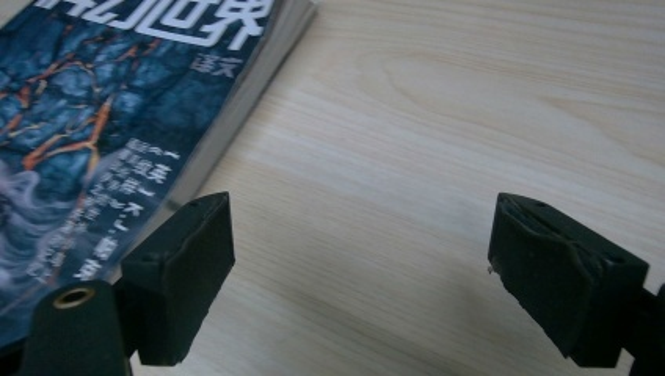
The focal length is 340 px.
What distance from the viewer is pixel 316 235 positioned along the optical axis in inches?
4.96

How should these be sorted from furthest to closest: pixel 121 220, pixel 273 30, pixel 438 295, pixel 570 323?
1. pixel 273 30
2. pixel 121 220
3. pixel 438 295
4. pixel 570 323

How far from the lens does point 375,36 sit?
0.550 feet

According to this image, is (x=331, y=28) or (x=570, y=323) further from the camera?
(x=331, y=28)

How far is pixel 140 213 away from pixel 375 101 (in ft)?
0.35

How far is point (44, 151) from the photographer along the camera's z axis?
0.16 metres

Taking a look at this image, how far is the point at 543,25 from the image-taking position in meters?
0.15

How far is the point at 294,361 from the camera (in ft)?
0.35

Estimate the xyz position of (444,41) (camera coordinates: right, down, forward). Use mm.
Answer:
(53, -69, 160)

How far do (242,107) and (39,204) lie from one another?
0.309 feet

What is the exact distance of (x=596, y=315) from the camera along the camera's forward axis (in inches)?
2.37

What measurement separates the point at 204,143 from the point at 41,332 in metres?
0.10

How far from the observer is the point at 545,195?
12.0 cm

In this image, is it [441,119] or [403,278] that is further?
[441,119]

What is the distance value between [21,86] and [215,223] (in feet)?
0.59

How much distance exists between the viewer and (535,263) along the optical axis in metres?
0.07

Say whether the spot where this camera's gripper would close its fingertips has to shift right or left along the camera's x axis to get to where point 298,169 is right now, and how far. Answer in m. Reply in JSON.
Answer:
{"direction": "left", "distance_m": 0.022}

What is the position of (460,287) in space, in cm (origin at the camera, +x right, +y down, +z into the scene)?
(4.2, 3.3, 11.1)

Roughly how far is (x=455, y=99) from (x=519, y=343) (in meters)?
0.10

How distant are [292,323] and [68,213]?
0.339 feet

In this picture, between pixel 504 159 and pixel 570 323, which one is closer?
pixel 570 323

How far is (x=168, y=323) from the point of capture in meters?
0.06

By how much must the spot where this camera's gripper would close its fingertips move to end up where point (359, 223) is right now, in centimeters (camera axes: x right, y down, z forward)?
(0.2, 0.7, 1.3)

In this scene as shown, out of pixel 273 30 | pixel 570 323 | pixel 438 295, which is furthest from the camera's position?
pixel 273 30

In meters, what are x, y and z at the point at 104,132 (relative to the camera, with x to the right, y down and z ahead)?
(-0.104, -0.025, 0.155)

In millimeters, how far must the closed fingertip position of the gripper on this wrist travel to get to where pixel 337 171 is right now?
28

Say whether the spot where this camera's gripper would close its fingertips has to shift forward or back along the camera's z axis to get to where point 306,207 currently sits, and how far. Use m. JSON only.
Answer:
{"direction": "forward", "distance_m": 0.019}
